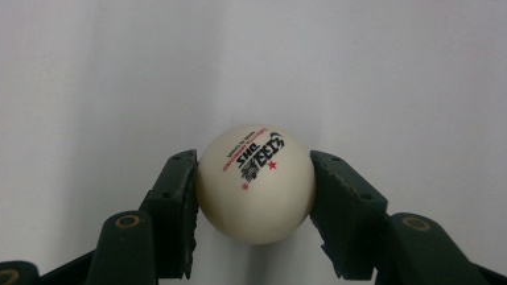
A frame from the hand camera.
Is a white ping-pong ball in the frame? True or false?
true
